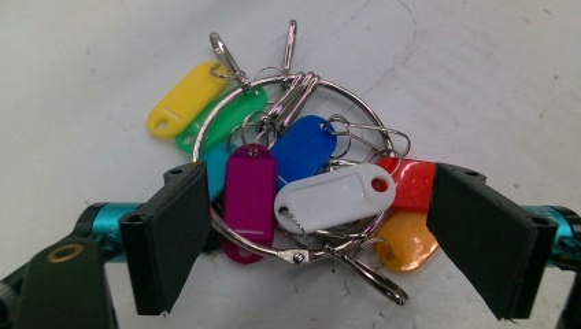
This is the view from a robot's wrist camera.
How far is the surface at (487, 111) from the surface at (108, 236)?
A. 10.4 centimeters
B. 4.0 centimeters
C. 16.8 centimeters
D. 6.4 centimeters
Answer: C
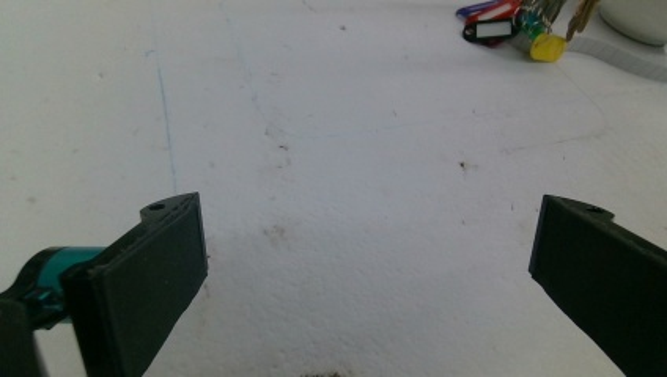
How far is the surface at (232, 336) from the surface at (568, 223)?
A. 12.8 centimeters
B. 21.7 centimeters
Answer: A
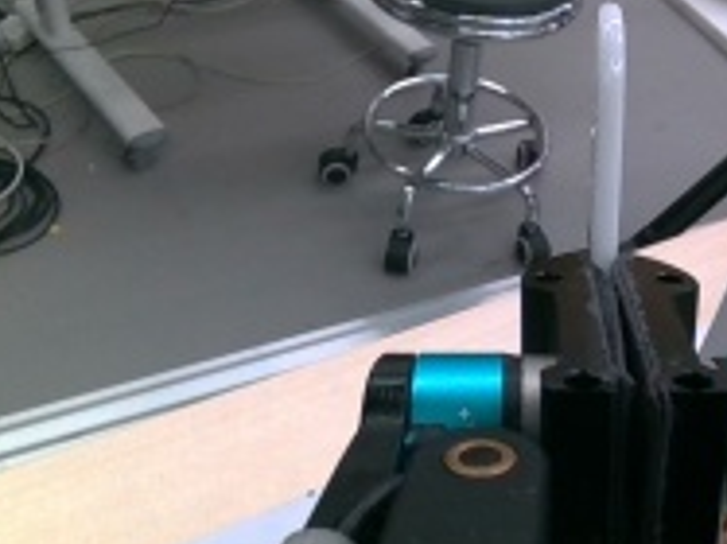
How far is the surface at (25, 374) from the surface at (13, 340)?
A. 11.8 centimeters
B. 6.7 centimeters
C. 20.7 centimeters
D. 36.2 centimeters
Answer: B
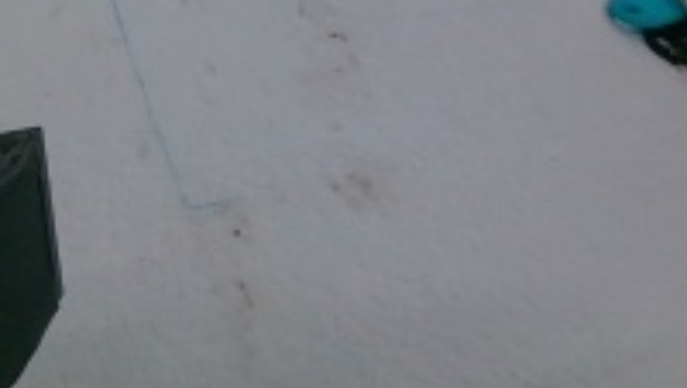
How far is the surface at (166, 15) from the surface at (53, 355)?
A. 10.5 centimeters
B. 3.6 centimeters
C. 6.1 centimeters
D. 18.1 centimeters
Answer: A
